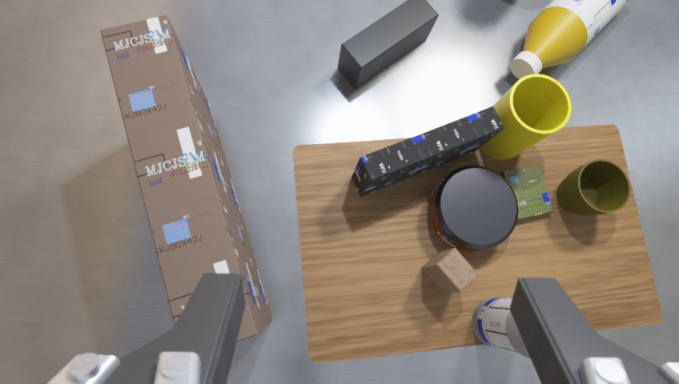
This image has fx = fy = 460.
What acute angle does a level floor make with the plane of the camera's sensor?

about 13°

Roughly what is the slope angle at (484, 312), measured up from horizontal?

about 90°

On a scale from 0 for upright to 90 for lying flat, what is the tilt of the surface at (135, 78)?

about 90°

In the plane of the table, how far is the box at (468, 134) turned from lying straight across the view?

about 23°

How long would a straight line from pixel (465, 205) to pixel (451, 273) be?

about 0.074 metres

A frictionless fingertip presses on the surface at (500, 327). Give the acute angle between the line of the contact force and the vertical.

about 90°

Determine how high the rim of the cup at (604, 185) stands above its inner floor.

about 0.042 metres

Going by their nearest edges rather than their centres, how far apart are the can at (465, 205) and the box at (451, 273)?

about 0.012 metres

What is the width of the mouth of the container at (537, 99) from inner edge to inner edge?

about 0.053 metres

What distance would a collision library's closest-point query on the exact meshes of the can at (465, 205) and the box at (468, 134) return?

about 0.014 metres

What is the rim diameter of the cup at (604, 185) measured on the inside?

about 0.050 metres

